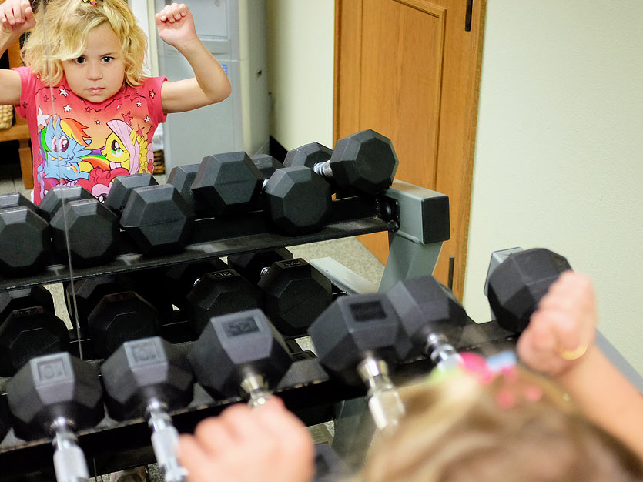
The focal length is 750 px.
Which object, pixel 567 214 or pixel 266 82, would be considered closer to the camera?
pixel 567 214

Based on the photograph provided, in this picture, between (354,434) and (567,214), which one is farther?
(567,214)

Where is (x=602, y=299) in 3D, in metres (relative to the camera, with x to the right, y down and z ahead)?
(0.49, 0.10, 1.30)

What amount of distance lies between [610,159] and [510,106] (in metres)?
0.31

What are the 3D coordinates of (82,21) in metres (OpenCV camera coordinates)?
(-0.38, -0.34, 1.18)

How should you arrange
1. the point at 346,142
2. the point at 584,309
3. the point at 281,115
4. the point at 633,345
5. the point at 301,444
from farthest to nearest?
the point at 281,115
the point at 633,345
the point at 346,142
the point at 584,309
the point at 301,444

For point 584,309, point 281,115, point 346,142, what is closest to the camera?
point 584,309

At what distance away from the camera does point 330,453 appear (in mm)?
788

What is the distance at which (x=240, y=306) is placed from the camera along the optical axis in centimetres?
107

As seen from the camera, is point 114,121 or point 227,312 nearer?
point 227,312

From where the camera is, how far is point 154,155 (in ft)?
4.85

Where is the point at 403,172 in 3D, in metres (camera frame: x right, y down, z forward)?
(0.22, -0.18, 1.97)

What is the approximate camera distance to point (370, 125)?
83.0 inches

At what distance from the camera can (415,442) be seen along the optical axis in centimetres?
49

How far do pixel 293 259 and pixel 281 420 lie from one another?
63 cm

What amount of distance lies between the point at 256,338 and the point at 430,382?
0.58 feet

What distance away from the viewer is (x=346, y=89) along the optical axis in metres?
2.22

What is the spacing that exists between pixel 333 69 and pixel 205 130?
2.34 ft

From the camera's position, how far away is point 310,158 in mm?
1176

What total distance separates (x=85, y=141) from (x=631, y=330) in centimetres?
97

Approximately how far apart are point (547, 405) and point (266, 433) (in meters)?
0.20

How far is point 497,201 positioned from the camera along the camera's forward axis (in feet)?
5.23

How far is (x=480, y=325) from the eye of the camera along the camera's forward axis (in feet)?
2.80
